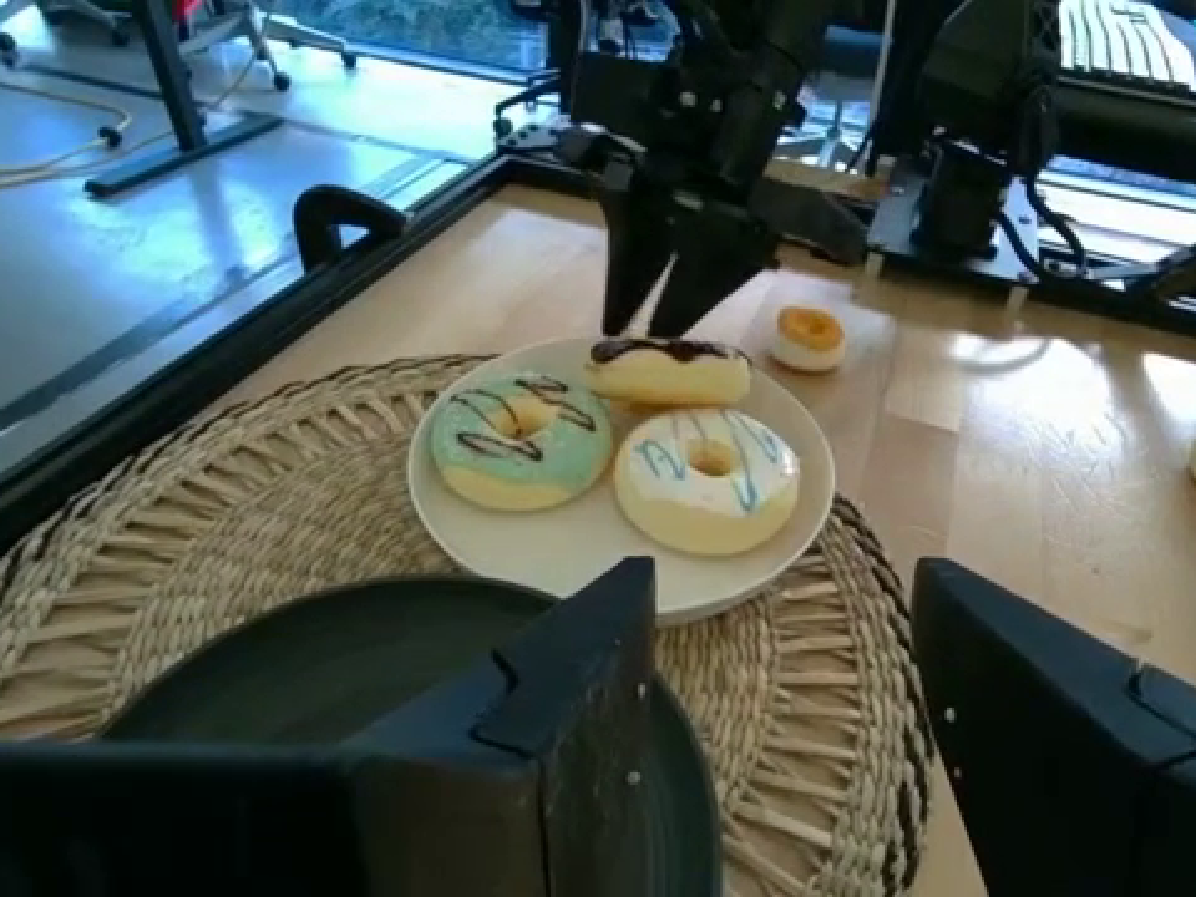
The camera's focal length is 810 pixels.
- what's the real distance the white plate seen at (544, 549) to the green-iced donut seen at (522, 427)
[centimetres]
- 6.9 centimetres.
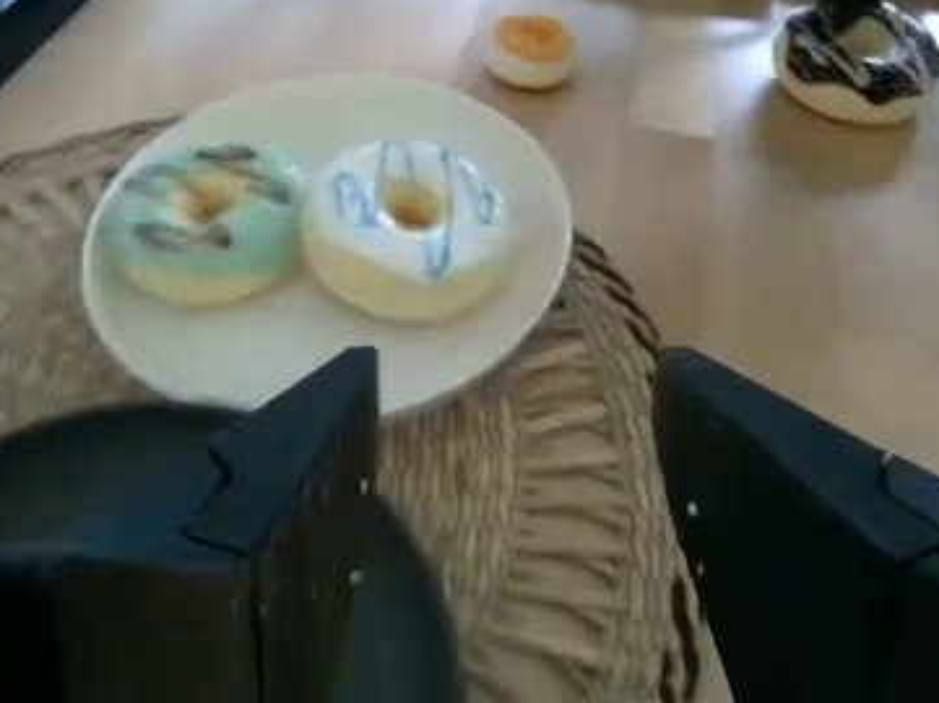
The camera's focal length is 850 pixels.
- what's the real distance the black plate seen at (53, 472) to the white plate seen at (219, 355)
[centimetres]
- 7.1 centimetres.
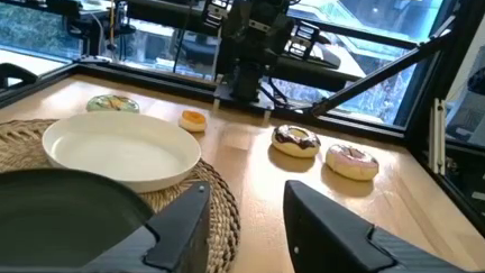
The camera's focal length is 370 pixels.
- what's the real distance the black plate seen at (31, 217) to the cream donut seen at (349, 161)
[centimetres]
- 43.9 centimetres.
